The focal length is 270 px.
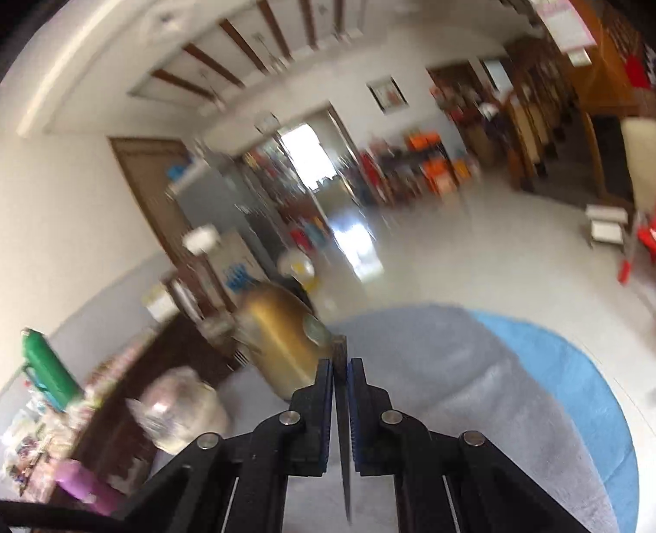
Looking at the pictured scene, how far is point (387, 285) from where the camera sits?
1.941 m

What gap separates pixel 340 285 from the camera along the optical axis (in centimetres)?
233.9

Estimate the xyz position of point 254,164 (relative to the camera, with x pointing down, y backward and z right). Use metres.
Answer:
(-1.674, -3.978, -1.188)

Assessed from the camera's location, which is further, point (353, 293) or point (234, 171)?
point (234, 171)

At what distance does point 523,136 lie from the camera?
187.3 cm

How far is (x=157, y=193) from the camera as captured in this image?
2.278 m

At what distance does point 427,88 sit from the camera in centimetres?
342.0

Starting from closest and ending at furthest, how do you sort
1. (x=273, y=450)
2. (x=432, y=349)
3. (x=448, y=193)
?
(x=273, y=450)
(x=432, y=349)
(x=448, y=193)

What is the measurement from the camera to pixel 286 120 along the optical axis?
3725 mm

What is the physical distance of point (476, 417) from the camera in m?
0.255

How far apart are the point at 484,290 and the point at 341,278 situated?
1.367 metres

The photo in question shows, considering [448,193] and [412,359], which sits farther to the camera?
[448,193]

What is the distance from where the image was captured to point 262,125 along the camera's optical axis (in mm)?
3743

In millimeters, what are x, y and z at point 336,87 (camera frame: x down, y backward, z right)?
(-2839, -3509, 115)

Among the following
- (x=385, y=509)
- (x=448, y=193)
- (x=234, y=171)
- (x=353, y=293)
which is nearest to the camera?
(x=385, y=509)

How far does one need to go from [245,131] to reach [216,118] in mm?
551

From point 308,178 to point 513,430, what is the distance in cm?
432.7

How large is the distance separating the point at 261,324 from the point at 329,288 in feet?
6.544

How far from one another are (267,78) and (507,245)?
366.3 centimetres

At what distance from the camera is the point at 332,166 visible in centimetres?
409.5

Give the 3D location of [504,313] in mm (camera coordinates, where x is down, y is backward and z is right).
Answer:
(209, -1098, 872)

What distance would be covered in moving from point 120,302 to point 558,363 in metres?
2.111

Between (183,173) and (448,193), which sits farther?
(448,193)
